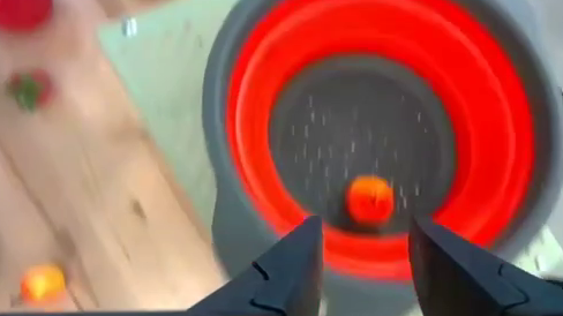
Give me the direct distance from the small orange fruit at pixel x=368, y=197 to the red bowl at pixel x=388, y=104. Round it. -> 3 inches
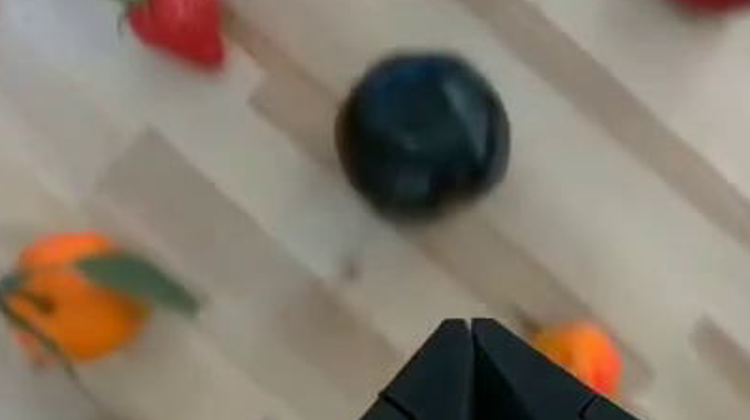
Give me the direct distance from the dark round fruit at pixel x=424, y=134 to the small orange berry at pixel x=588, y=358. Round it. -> 4 inches
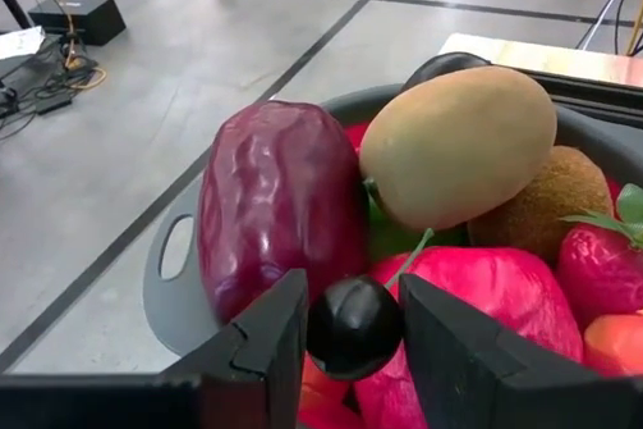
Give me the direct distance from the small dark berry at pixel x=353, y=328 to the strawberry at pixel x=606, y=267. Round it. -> 4 inches
